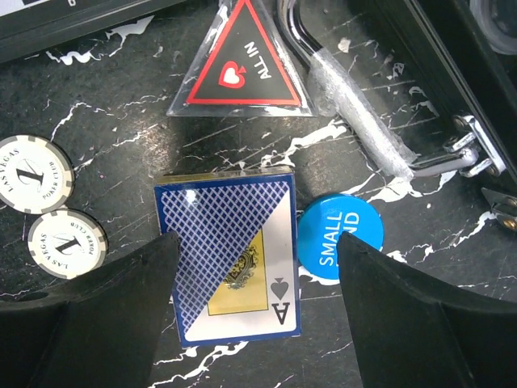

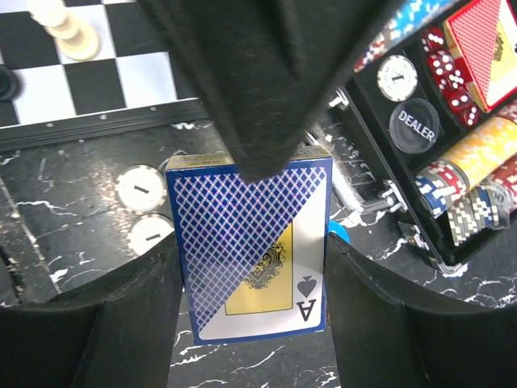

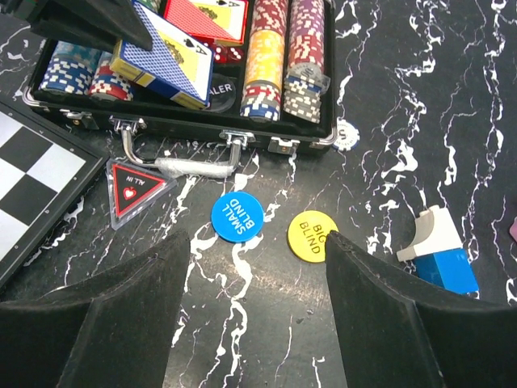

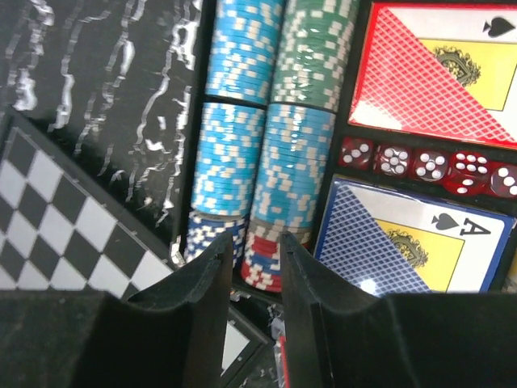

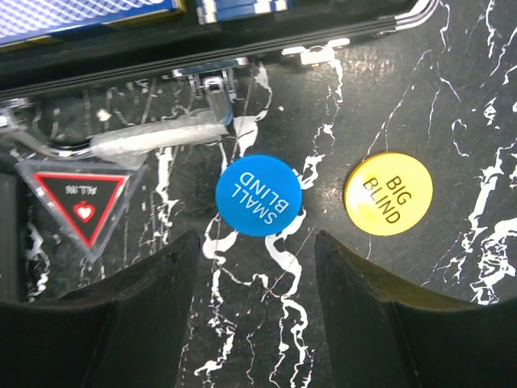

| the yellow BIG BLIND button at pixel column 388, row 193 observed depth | 0.18 m |
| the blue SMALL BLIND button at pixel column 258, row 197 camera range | 0.18 m |
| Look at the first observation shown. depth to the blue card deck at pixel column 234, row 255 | 0.16 m |
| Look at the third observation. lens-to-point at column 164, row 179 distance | 0.30 m |
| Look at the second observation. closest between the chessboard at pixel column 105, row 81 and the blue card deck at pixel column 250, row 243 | The blue card deck |
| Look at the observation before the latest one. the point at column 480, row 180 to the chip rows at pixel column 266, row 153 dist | 0.11 m |
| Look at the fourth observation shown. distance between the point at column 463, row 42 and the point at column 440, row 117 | 0.04 m |
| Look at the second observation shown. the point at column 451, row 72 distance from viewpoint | 0.27 m |
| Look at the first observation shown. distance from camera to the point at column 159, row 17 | 0.14 m |
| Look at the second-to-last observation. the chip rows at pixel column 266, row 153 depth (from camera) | 0.18 m |
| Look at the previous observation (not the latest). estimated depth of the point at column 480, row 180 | 0.16 m |
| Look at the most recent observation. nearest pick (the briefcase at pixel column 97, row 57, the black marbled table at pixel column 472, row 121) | The briefcase |
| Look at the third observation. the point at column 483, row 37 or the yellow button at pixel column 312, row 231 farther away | The point at column 483, row 37 |
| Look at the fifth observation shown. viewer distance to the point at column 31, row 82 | 0.14 m |
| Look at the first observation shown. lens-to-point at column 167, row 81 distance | 0.15 m |
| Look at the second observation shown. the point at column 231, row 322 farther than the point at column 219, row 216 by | 0.02 m |
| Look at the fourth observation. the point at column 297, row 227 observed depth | 0.18 m |
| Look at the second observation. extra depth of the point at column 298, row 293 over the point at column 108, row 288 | 0.06 m |
